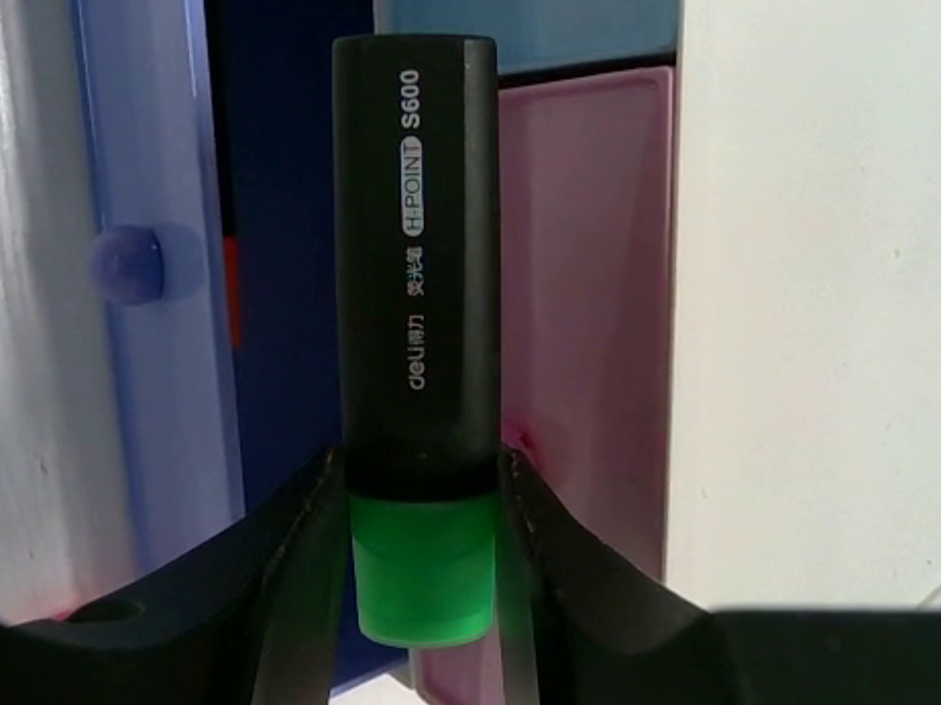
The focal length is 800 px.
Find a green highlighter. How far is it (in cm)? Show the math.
Location: (418, 210)
Edge pixels: (415, 35), (422, 646)
Apparent size = √((422 − 415)² + (646 − 35)²) = 611 px
True size ≈ 10.2 cm
Distance = focal length × true size ÷ apparent size = 800 × 10.2 ÷ 611 = 13.4 cm
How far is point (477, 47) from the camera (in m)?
0.120
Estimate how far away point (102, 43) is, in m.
0.191
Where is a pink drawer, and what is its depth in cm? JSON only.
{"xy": [585, 141], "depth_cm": 13.2}
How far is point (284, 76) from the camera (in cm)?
24.4
